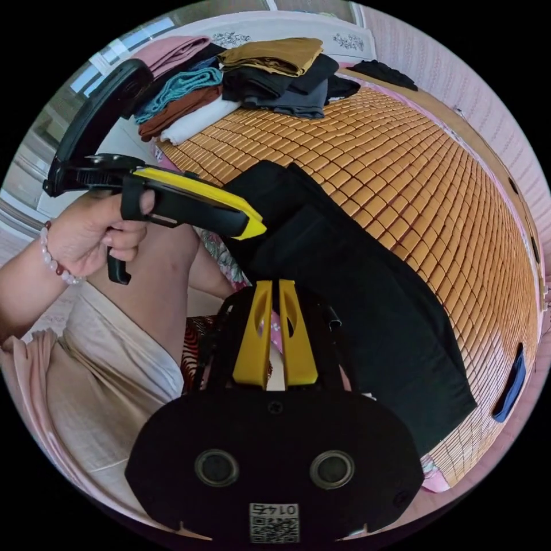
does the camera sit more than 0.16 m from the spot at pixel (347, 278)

Yes.

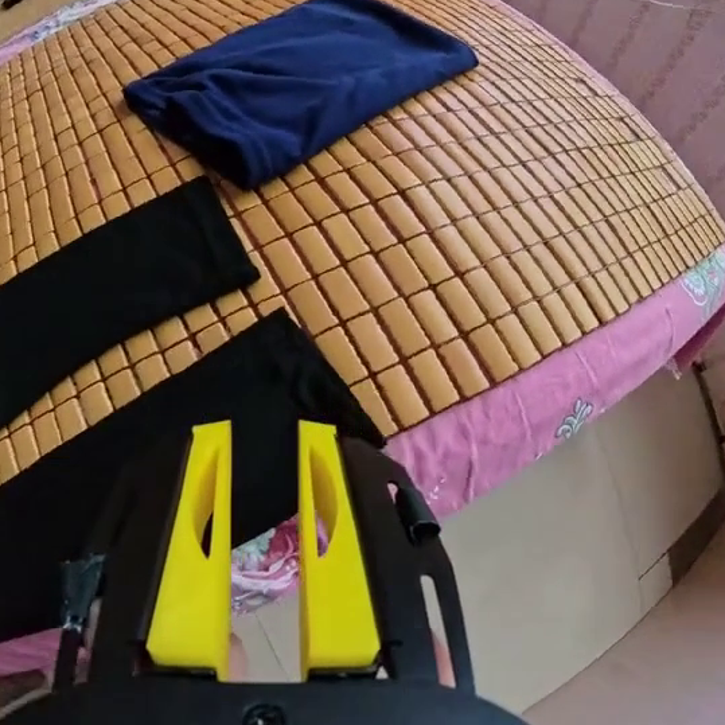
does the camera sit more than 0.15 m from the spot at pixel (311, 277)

Yes.

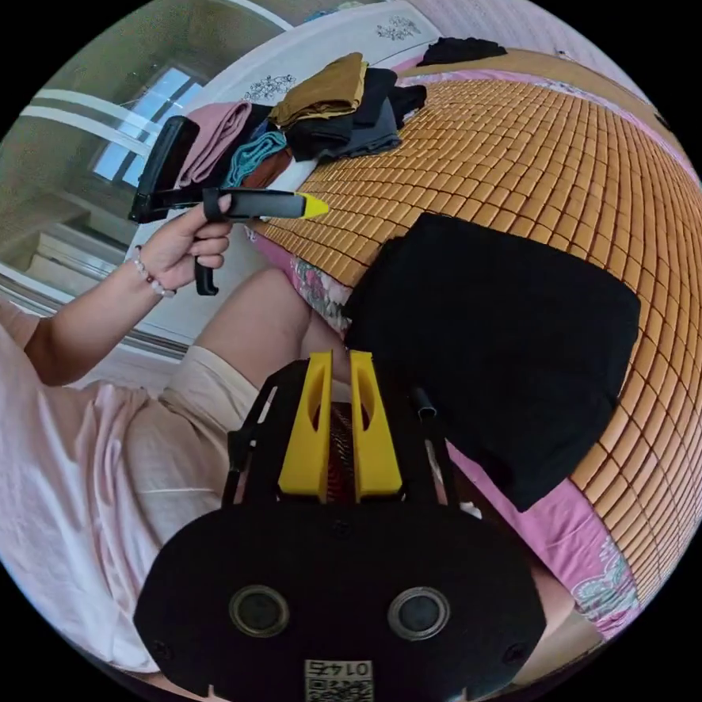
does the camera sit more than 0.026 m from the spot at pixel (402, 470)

Yes.

